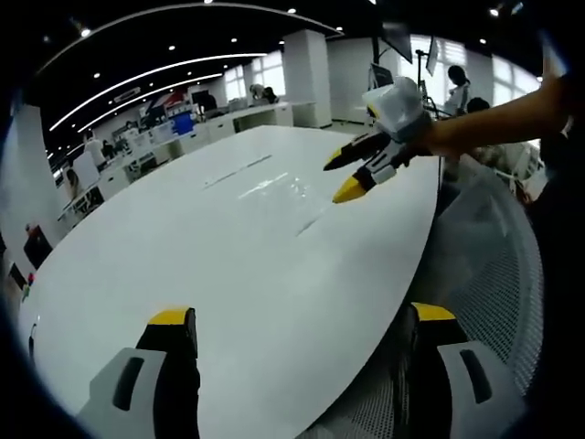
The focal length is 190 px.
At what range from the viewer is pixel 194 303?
0.801ft

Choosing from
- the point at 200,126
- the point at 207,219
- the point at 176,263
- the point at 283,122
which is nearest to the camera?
the point at 176,263

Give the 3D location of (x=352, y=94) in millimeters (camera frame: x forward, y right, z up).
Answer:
(4089, 1389, 3238)

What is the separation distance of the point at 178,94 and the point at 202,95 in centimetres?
222.8

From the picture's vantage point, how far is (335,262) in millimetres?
289

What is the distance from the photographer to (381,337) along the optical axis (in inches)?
7.37

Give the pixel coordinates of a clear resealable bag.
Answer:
(274, 188)

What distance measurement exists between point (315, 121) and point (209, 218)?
14.739ft

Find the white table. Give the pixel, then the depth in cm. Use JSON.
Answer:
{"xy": [183, 256], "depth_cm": 32.2}

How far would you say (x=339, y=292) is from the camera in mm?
247

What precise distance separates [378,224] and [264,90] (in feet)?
15.821

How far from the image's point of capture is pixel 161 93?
415.0 centimetres

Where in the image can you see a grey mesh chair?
(484, 264)

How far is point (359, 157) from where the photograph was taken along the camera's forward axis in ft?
0.951

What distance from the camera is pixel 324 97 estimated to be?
4074 millimetres

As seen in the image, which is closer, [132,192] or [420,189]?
[420,189]

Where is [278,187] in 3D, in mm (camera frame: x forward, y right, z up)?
(490, -51, 84)

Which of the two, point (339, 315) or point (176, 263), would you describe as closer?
point (339, 315)

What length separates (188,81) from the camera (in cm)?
462.2

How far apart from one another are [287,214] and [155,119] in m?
6.255
